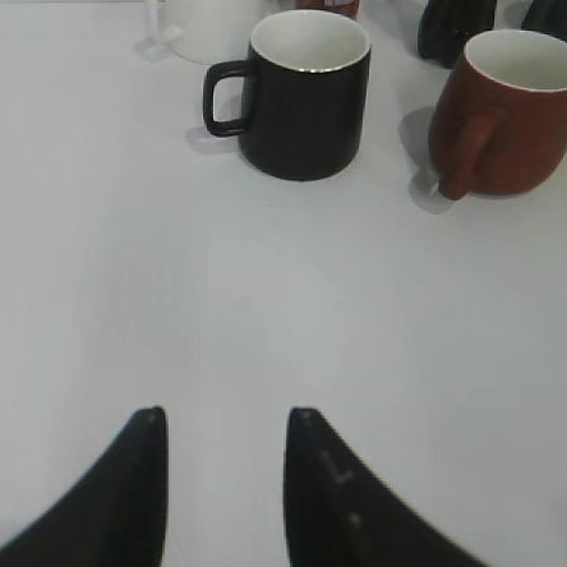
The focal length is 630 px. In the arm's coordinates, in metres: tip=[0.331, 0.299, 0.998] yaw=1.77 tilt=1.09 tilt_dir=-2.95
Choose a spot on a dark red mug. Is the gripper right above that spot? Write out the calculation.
Dark red mug: at (505, 121)
Spot straight below the gripper: below the image
Error right in the image ≈ 0.180 m
Error up in the image ≈ 0.280 m
Image right, in the arm's axes = (cos(yaw), sin(yaw)) = (cos(1.77), sin(1.77)) = (-0.198, 0.980)
Image up, in the arm's axes = (-sin(yaw), cos(yaw)) = (-0.980, -0.198)
Move = error right × image right + error up × image up = 0.180 × (-0.198, 0.980) + 0.280 × (-0.980, -0.198) = (-0.310, 0.121) m
Target = tip + move = (0.331, 0.299) + (-0.310, 0.121) = (0.021, 0.420) m
Length of the move = √((-0.310)² + 0.121²) = 0.333 m
Lined up (within 0.02 m)? 0.333 ≥ 0.02, so no
